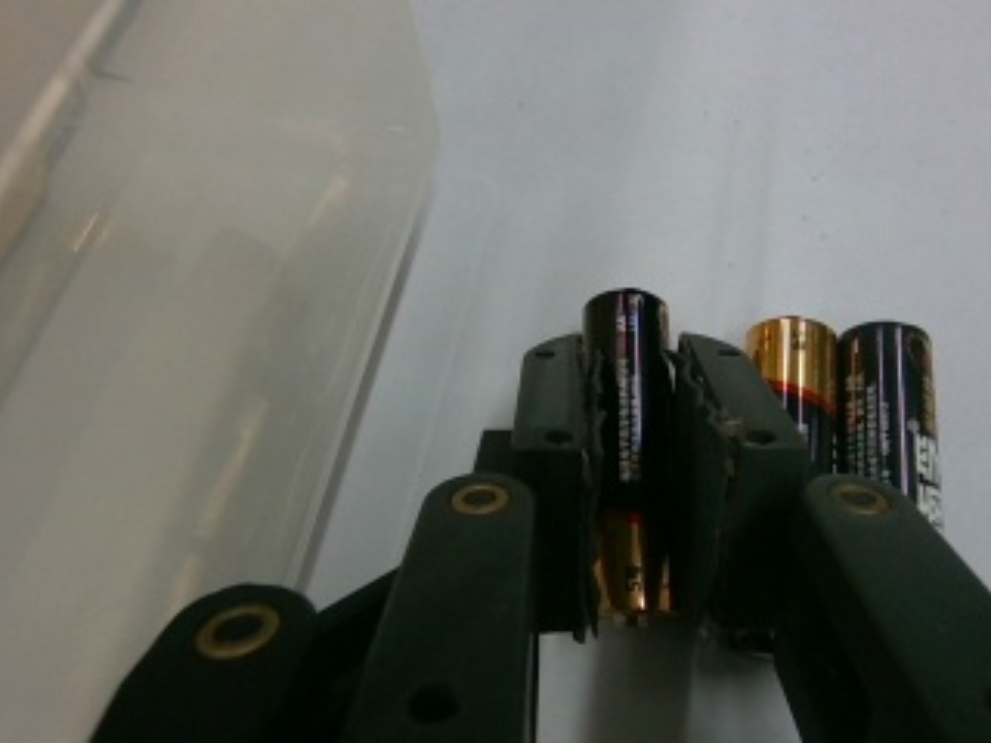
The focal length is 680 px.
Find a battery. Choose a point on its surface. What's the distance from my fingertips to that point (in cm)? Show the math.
Where the fingertips would meet: pixel (623, 416), depth ≈ 11.4 cm
Battery: pixel (887, 441), depth ≈ 9.4 cm
Forward = object depth − fingertip depth = 9.4 − 11.4 = -2.0 cm
Right of the fingertips ≈ 3.5 cm
Down from the fingertips ≈ 0.2 cm
Total distance = √(forward² + right² + down²) = √((-2.0)² + 3.5² + 0.2²) = 4.0 cm
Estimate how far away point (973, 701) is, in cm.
4.5
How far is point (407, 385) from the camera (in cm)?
11.7
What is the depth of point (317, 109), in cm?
14.5
